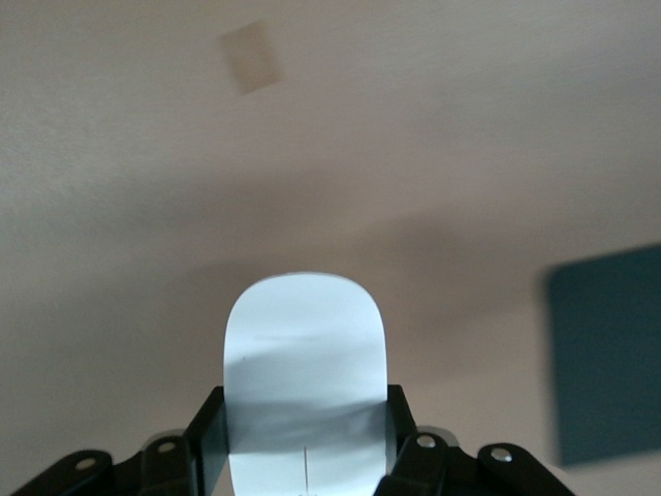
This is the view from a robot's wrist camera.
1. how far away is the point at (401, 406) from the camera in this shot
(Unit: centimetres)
13.8 cm.
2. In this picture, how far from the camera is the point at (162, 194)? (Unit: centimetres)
It's 22.1 cm away.
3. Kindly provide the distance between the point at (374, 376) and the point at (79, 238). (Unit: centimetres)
approx 18.9 cm
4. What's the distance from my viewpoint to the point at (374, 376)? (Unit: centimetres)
Somewhere near 14.3 cm.
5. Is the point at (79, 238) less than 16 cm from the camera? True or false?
false
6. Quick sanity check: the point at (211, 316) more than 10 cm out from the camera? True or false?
true
